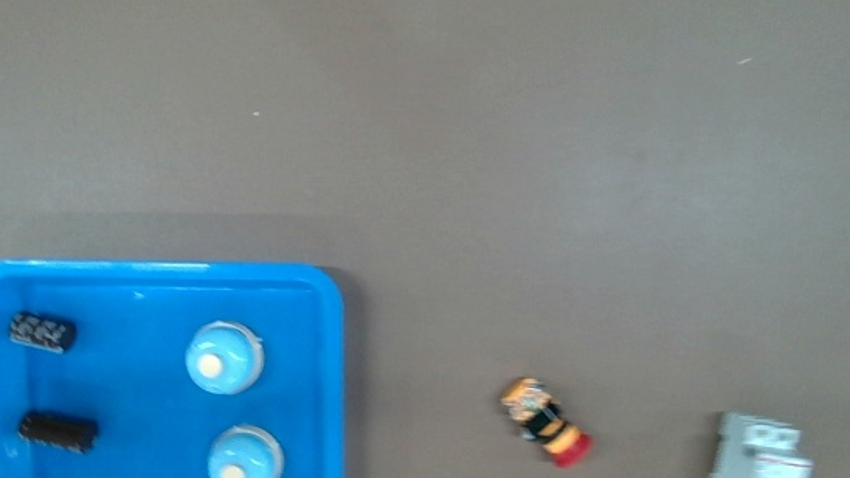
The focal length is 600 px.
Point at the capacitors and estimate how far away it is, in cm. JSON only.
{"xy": [44, 332], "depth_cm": 53.0}
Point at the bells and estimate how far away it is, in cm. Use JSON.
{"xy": [224, 357], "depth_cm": 50.6}
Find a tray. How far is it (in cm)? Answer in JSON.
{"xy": [152, 272], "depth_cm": 51.0}
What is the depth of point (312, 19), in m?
0.503
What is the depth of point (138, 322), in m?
0.547
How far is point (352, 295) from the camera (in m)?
0.529
